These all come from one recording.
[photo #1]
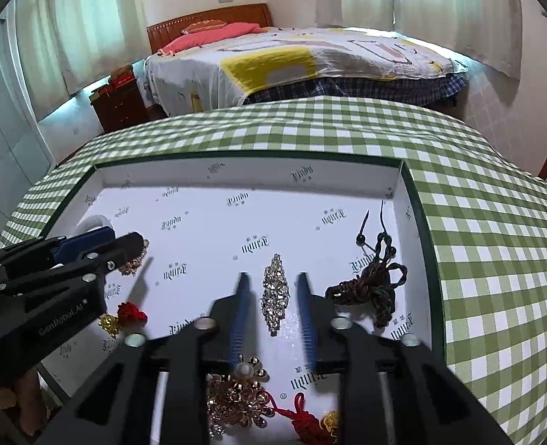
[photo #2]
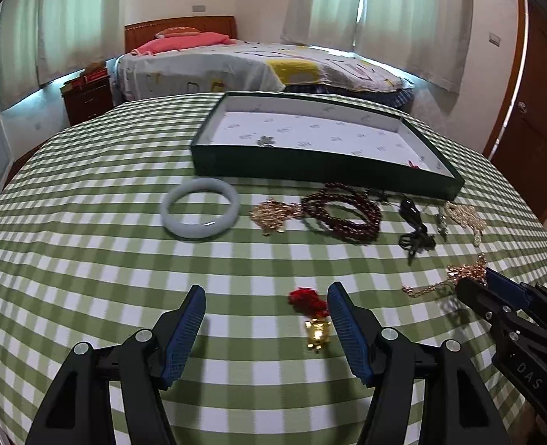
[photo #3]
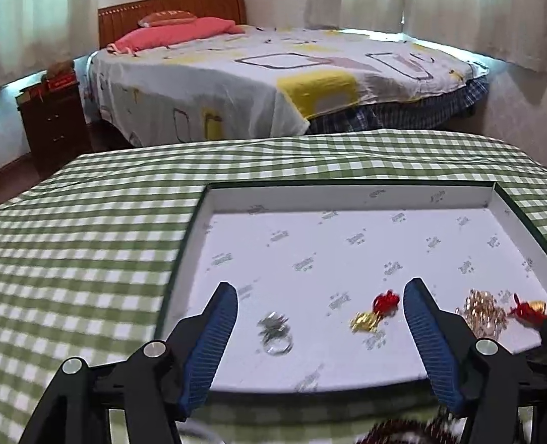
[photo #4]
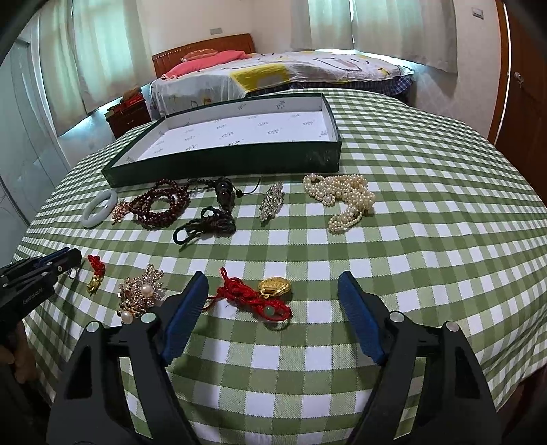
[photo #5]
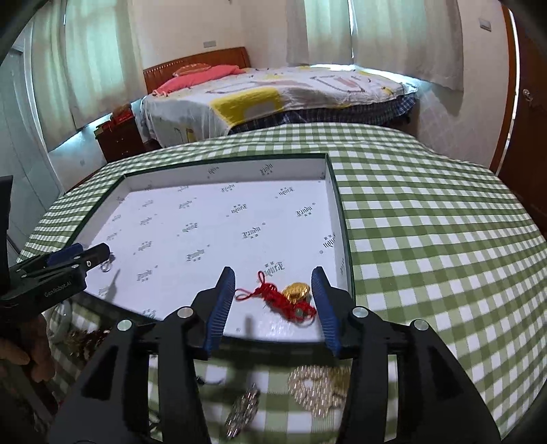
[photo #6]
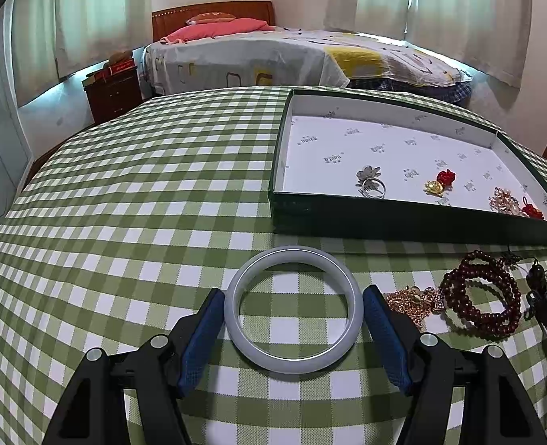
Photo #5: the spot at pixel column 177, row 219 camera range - 234 millimeters
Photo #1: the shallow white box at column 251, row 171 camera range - 181 millimeters
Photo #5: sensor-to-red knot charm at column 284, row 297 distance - 139 millimeters
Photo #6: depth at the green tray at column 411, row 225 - 136 millimeters
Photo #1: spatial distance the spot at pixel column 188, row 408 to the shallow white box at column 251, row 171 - 166 millimeters
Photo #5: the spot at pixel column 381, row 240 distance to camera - 181 millimeters
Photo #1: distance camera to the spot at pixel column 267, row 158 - 170 millimeters
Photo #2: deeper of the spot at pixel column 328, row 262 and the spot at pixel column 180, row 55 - the spot at pixel column 180, row 55
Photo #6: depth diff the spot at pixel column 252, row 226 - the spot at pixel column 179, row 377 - 102 millimeters
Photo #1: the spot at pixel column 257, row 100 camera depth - 416 millimeters
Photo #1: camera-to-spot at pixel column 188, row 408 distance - 41 millimeters
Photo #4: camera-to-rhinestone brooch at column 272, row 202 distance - 174 millimeters
